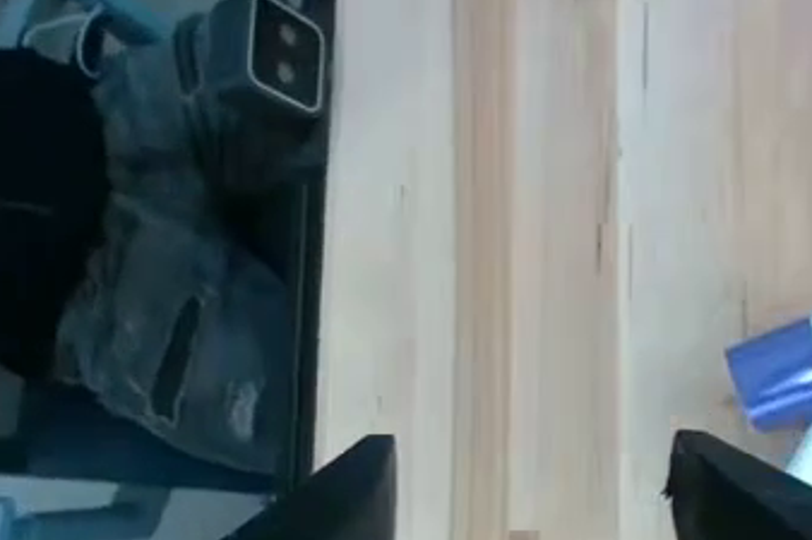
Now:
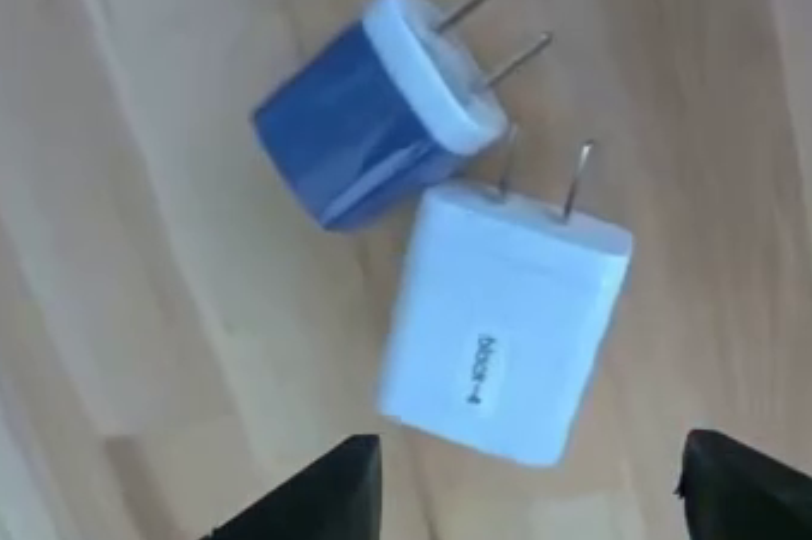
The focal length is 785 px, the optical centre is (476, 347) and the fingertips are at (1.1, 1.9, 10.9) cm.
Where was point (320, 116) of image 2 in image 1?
[771, 359]
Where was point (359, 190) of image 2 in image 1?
[778, 403]
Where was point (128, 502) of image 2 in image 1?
out of view
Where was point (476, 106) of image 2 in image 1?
out of view
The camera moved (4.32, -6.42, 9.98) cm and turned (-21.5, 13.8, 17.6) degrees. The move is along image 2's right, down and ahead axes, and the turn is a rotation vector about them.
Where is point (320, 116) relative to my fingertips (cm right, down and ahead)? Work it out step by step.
In image 1: (771, 359)
Lens distortion: small
With the camera's turn undone = (771, 359) rotated by (21.5, -13.8, -17.6) degrees = (529, -3)
Disparity in x = 529 − 320 = 209 px
Pixels from centre = 529 − 476 = 53 px
Depth = (focal length × move right − pixels from centre × move ahead) / disparity = (785 × 4.32 − 53 × 9.98) / 209 = (3391.2 − 528.94) / 209 = 2862.26 / 209 = 13.7 cm
Right of the camera = (x − centre x) × depth / focal length = (320 − 476) × 13.7 / 785 = -2.7 cm
Down from the camera = (y − centre y) × depth / focal length = (116 − 347) × 13.7 / 785 = -4.0 cm
Offset = (right, down, depth) − fingertips = (-2.7, -4.0, 13.7) − (1.1, 1.9, 10.9) = (-3.8, -5.9, 2.8) cm
Would the fingertips close on that exact spot? no
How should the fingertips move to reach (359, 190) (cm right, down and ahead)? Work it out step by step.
In image 1: (778, 403)
Lens distortion: small
With the camera's turn undone = (778, 403) rotated by (21.5, -13.8, -17.6) degrees = (546, 42)
Disparity in x = 546 − 359 = 187 px
Pixels from centre = 546 − 476 = 70 px
Depth = (focal length × move right − pixels from centre × move ahead) / disparity = (785 × 4.32 − 70 × 9.98) / 187 = (3391.2 − 698.6) / 187 = 2692.6 / 187 = 14.4 cm
Right of the camera = (x − centre x) × depth / focal length = (359 − 476) × 14.4 / 785 = -2.1 cm
Down from the camera = (y − centre y) × depth / focal length = (190 − 347) × 14.4 / 785 = -2.9 cm
Offset = (right, down, depth) − fingertips = (-2.1, -2.9, 14.4) − (1.1, 1.9, 10.9) = (-3.2, -4.8, 3.5) cm
Would the fingertips close on that exact spot? no
